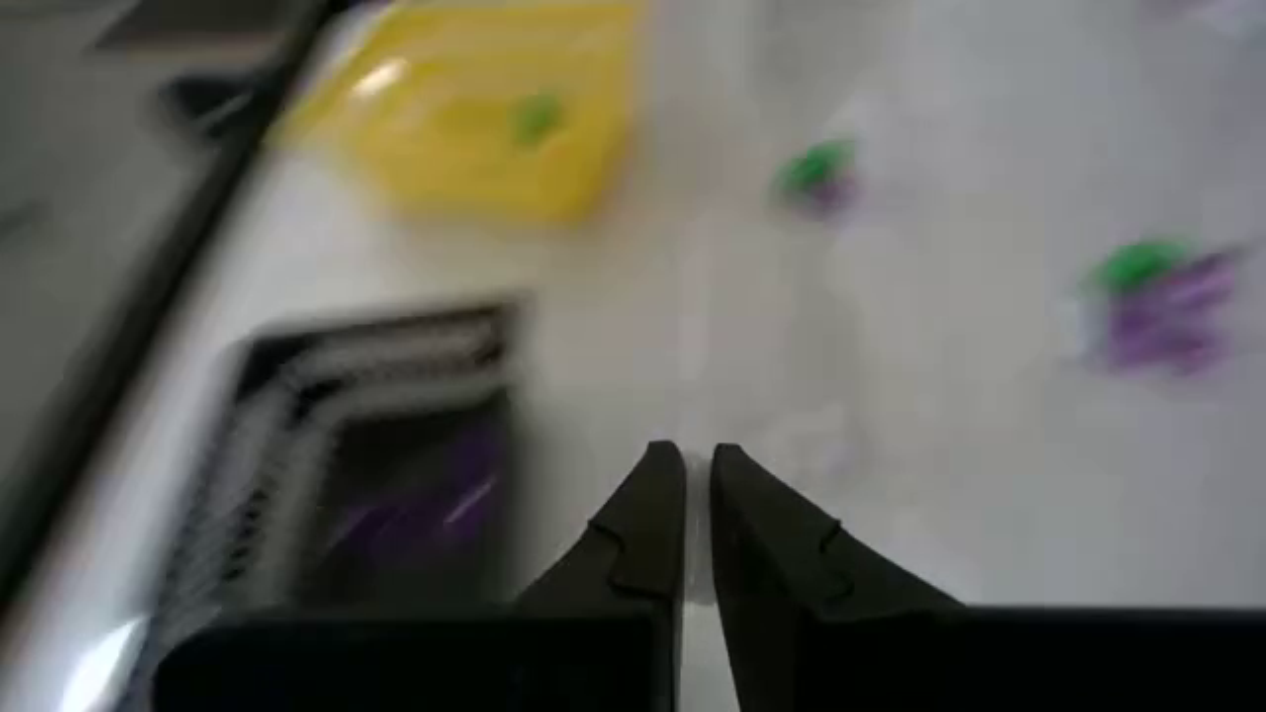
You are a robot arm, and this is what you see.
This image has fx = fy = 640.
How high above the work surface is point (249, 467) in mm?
35 mm
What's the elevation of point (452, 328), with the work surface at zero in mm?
47 mm
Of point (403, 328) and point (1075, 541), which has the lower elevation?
point (1075, 541)
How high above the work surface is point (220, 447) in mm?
47 mm
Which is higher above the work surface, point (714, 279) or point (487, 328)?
point (487, 328)
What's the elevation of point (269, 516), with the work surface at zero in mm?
22 mm
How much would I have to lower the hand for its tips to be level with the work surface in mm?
115 mm
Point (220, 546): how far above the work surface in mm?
37 mm
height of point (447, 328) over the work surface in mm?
47 mm
